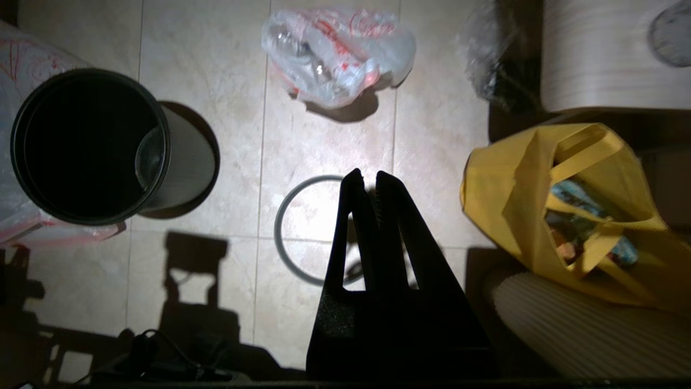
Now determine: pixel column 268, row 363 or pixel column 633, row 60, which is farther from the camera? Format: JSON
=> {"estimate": "pixel column 268, row 363"}
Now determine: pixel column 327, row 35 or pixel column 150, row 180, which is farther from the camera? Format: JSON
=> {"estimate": "pixel column 150, row 180"}
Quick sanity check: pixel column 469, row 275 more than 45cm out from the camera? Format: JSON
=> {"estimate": true}
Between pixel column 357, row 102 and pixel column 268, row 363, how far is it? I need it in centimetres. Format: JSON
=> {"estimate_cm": 64.2}
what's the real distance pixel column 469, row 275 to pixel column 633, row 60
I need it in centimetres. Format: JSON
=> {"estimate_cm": 53.1}
